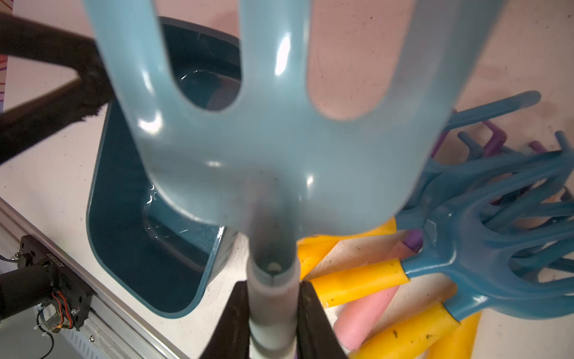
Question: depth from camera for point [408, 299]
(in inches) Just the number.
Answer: 7.2

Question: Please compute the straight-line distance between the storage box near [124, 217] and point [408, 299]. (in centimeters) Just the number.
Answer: 32.7

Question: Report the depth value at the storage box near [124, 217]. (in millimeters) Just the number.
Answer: 256

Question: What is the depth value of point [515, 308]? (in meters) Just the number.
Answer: 0.127

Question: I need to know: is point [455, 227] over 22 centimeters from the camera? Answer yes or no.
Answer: no

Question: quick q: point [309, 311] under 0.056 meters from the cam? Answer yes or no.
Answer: no

